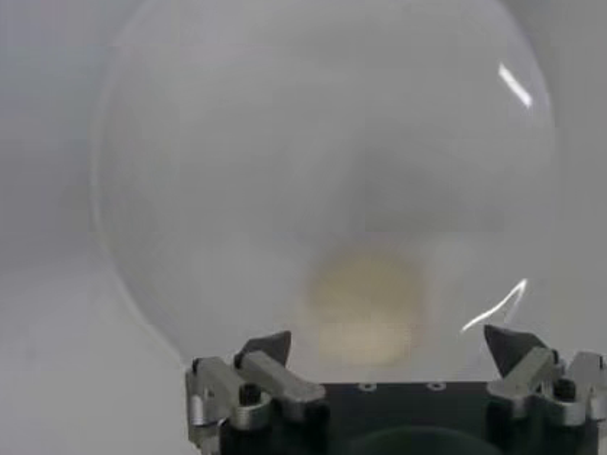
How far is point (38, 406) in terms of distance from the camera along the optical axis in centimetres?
31.7

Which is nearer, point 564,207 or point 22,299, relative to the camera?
point 22,299

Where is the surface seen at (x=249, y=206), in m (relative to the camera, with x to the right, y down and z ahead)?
(-0.033, -0.014, 0.319)

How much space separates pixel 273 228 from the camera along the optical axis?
0.32 meters

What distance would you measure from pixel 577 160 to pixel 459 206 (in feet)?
0.36

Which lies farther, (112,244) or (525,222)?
(525,222)

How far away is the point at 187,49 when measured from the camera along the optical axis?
0.30m

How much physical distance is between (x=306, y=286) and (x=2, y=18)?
0.23 meters

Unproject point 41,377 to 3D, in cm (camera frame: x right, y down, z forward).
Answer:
(-15.8, 9.1, 31.6)

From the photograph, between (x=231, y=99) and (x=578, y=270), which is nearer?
(x=231, y=99)

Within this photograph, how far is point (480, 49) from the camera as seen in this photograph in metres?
0.32

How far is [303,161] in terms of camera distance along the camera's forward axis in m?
0.32

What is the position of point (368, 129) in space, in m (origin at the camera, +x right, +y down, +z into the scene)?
(0.045, -0.067, 0.325)

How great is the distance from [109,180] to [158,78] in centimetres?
6.6

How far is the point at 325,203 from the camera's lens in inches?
12.83

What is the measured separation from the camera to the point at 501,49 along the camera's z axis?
31.1 centimetres

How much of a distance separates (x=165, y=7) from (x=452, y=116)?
194 mm

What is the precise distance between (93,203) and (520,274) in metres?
0.29

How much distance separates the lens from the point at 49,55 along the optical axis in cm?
29.9

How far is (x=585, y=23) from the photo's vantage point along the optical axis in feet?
1.12

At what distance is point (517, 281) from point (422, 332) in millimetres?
83
